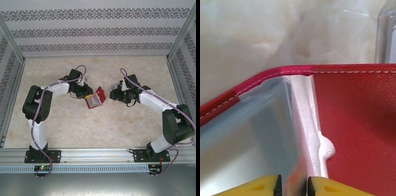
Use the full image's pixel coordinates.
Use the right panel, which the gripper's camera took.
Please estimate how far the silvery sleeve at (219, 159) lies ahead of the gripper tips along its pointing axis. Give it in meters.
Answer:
0.011 meters.
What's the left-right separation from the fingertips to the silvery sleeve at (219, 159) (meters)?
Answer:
0.033 meters left.
